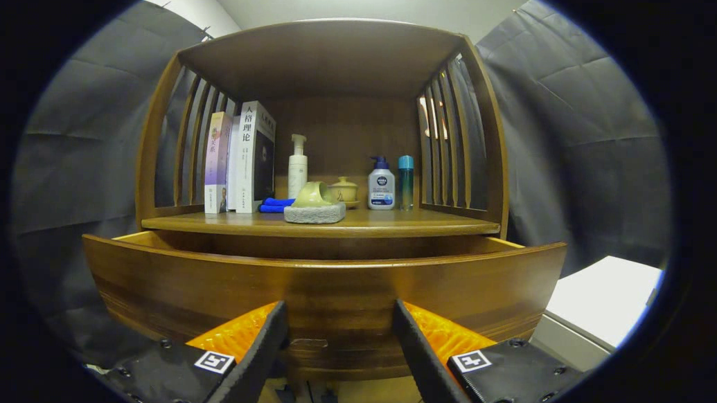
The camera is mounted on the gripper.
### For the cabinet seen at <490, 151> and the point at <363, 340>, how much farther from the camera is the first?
15.1 centimetres

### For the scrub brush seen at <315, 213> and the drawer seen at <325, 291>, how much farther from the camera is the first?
13.6 centimetres

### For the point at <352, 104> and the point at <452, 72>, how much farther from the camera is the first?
23.4 centimetres

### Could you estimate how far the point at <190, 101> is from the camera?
34.3 centimetres

